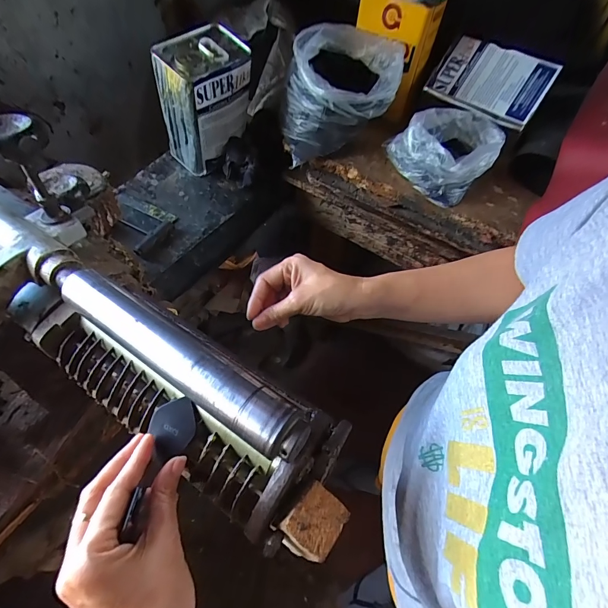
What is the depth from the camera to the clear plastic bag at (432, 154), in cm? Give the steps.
Edge pixels: (483, 115), (415, 189)
Real size parallel to the image plane ≈ 20.5 cm
Size in pixels = sqrt((483 - 415)^2 + (189 - 115)^2) = 100 px
Focal length ≈ 360 px
Distance = focal length * real size / size in pixels = 360 * 20.5 / 100 = 73.8 cm
